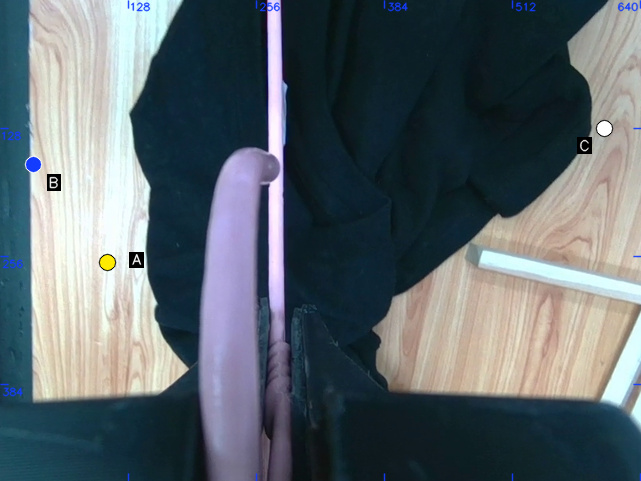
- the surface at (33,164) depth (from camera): 32.0 cm
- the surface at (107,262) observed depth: 33.8 cm
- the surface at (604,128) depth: 34.3 cm
